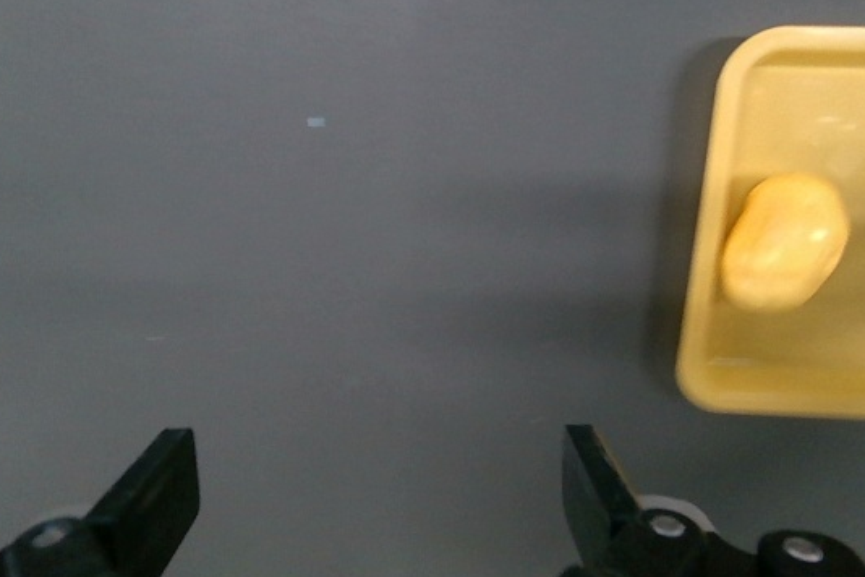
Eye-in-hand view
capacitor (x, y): No capacitor in this image
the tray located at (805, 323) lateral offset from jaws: Right 0.289 metres
